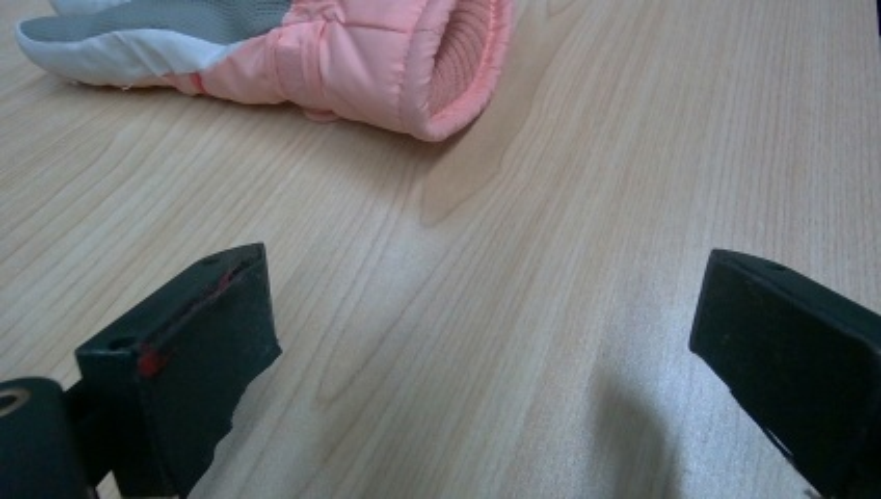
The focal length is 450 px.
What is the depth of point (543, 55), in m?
0.188
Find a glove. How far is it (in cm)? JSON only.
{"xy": [387, 63], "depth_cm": 13.3}
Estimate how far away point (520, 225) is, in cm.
14.0
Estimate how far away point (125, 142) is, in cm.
17.2
